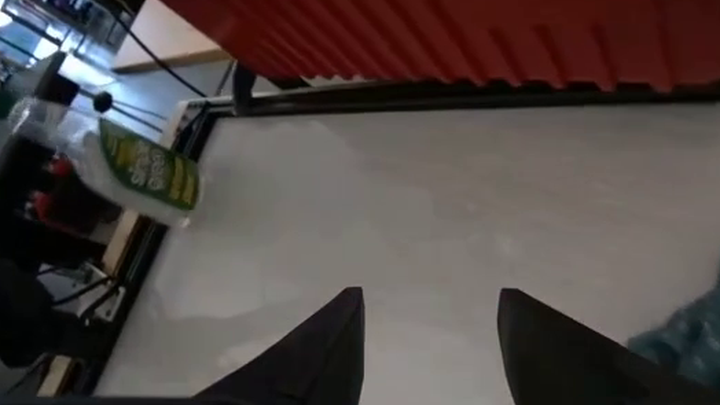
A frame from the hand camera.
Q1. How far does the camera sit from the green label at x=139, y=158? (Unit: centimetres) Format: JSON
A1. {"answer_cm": 51.5}

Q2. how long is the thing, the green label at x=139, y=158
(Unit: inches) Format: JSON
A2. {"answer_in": 4.8}

